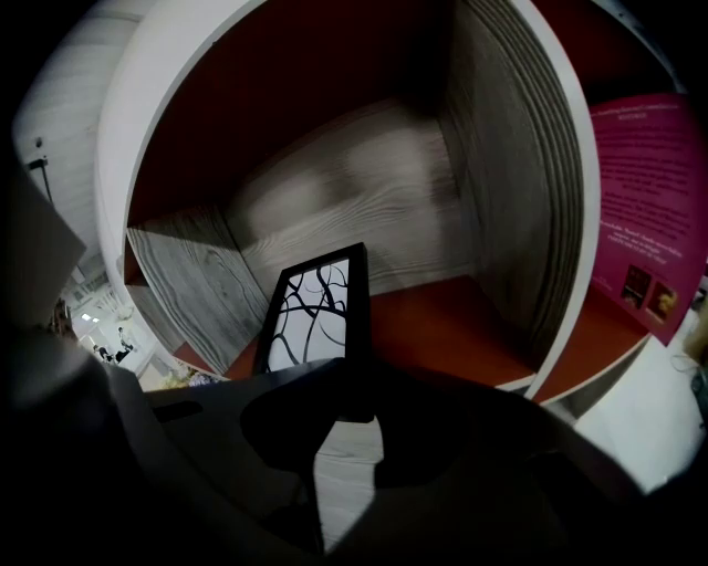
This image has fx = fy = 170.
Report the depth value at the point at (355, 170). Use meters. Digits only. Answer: 0.139
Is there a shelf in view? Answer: yes
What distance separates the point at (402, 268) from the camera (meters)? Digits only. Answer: 0.179
